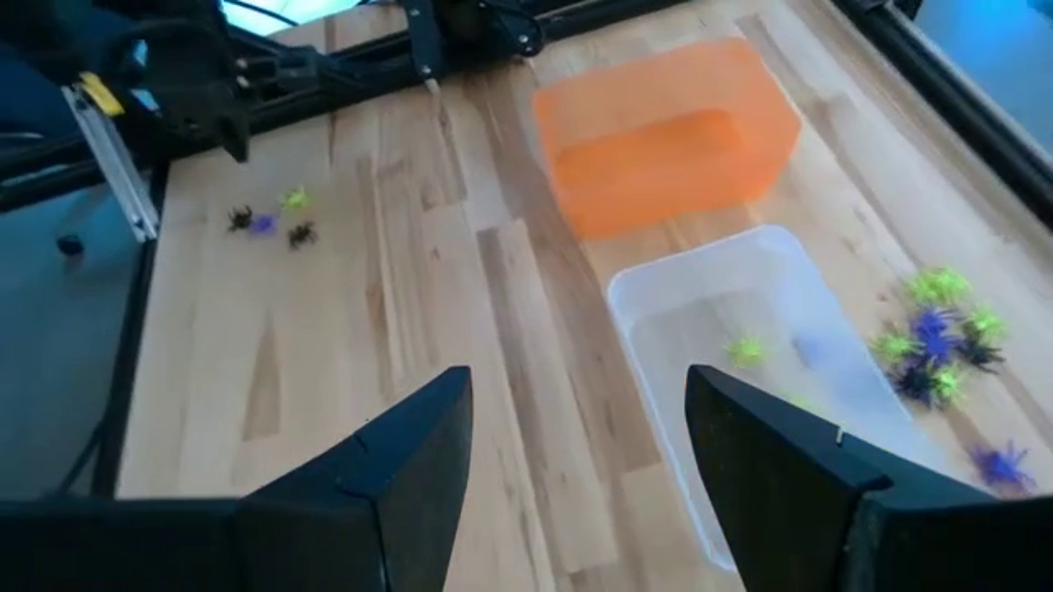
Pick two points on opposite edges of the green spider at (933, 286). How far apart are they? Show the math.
Physical size ≈ 4.0 cm
Edges: (909, 286), (969, 286)
Apparent size = 969 - 909 = 60 px
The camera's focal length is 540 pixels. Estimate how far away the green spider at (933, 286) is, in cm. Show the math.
Distance from the camera = focal length × physical size / apparent size = 540 × 4.0 / 60 = 36.0 cm
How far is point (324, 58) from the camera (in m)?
0.56
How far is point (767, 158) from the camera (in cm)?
39.6
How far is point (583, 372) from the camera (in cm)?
39.2
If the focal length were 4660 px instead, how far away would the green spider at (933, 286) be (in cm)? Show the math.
Distance from the camera = focal length × physical size / apparent size = 4660 × 4.0 / 60 = 310.7 cm
